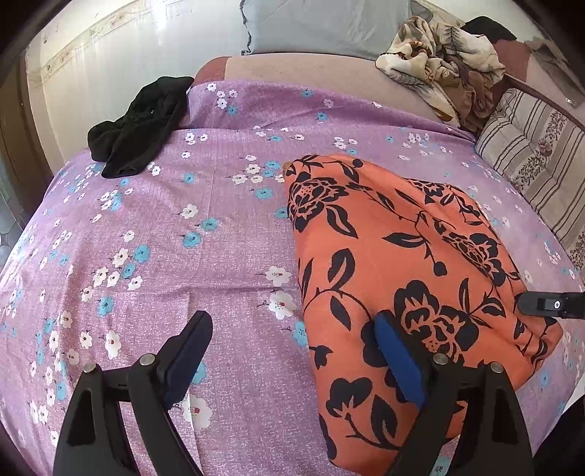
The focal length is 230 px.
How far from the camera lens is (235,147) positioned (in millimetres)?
365

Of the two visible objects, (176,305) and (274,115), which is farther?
(274,115)

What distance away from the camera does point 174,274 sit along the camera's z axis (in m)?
0.189

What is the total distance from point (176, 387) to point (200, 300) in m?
0.119

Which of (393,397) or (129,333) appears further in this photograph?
(129,333)

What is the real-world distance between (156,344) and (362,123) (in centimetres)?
53.1

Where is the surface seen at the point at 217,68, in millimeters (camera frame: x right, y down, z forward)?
(-183, -451, 393)

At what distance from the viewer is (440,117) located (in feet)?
1.473

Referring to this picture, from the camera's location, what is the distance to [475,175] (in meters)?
0.352

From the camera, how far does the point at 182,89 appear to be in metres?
0.402

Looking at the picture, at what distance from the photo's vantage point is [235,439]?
0.102 m

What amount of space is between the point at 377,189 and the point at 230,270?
0.154 m

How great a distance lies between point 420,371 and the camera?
6.0 centimetres

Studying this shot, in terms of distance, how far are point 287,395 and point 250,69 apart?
1.942 feet

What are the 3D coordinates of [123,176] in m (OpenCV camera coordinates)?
(-0.330, -0.146, 0.329)

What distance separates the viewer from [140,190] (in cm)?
29.2

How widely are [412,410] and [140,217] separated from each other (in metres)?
0.332

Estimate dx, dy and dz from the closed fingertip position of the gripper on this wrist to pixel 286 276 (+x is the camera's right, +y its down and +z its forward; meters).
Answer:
(-0.005, -0.013, 0.062)

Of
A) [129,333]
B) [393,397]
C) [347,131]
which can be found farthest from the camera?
[347,131]

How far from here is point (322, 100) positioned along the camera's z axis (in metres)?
0.416

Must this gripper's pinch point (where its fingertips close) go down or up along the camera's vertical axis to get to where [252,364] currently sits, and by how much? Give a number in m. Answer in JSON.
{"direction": "down", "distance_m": 0.045}

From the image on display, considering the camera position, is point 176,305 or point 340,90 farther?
point 340,90

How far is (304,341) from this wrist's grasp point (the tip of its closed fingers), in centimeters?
4.1

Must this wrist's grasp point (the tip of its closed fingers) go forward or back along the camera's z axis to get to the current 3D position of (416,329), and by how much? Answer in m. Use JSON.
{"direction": "back", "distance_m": 0.027}

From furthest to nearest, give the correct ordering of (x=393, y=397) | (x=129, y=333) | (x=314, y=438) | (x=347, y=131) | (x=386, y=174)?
(x=347, y=131) → (x=386, y=174) → (x=129, y=333) → (x=314, y=438) → (x=393, y=397)

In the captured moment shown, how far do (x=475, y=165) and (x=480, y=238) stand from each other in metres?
0.416

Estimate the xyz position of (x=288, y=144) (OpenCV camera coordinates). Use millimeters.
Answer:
(-6, -191, 369)
